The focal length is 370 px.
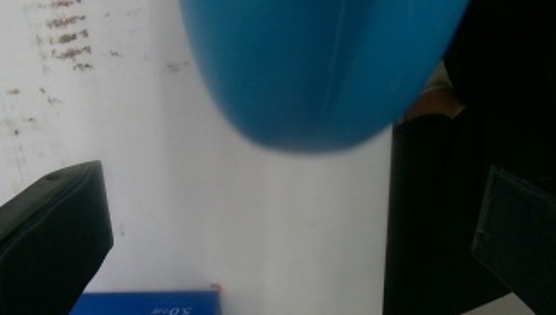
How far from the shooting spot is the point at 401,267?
1.443ft

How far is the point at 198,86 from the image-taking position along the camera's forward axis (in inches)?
10.94

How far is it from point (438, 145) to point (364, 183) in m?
0.221

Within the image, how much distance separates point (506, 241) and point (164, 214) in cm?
26.3

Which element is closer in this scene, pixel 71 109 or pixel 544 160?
pixel 71 109

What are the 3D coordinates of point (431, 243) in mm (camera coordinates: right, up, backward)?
(172, -97, -430)

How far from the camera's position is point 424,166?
0.462 meters

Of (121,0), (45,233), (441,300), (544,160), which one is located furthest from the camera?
(441,300)

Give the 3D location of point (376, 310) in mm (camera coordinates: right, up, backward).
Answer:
(86, -135, -333)

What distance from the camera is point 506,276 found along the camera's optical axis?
0.277ft

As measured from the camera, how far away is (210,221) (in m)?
0.306

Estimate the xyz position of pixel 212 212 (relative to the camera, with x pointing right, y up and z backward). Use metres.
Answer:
(-0.054, -0.045, -0.304)

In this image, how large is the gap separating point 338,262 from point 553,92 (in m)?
0.280

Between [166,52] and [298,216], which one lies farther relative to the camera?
[298,216]

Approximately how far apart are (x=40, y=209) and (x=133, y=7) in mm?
235

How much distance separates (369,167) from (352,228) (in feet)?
0.173

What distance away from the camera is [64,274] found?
7.2 centimetres

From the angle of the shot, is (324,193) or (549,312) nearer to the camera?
(549,312)

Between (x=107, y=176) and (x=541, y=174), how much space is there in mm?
427

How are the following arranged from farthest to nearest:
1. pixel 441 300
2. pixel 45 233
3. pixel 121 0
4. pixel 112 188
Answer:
1. pixel 441 300
2. pixel 112 188
3. pixel 121 0
4. pixel 45 233

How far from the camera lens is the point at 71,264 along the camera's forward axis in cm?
7.4

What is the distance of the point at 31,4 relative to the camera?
25.8 centimetres

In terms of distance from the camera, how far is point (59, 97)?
27.5 cm
